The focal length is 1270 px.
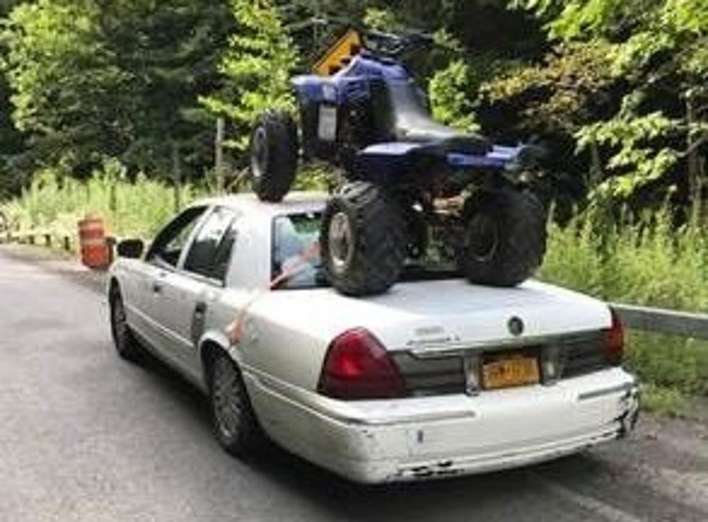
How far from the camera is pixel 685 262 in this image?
10227 mm

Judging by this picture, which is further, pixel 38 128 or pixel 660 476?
pixel 38 128

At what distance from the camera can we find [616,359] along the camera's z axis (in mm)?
6645

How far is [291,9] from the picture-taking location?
1015 inches

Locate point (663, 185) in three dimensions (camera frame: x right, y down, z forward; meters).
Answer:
(5.20, -1.27, 21.28)

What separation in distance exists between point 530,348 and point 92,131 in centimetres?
3152

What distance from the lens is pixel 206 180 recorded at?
1022 inches

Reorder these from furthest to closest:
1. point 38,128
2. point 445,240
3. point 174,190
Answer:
1. point 38,128
2. point 174,190
3. point 445,240

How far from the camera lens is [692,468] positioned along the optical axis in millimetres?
6719

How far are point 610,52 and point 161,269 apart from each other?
25.0 feet

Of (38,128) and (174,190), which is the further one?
(38,128)

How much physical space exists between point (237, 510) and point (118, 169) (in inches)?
1075

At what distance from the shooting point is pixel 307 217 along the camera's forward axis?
7.52m

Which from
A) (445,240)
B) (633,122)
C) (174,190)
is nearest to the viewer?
(445,240)

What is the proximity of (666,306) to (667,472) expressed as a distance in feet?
10.8

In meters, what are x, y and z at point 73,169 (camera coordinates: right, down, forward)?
(-8.18, -2.67, 36.94)

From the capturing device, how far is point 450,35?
2389 centimetres

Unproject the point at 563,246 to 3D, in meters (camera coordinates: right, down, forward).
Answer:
(1.81, -0.13, 10.94)

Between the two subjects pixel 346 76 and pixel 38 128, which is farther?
pixel 38 128

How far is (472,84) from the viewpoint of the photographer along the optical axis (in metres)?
22.9

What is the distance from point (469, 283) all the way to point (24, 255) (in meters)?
17.3

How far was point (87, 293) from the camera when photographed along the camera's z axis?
598 inches

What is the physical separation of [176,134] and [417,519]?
99.6 feet
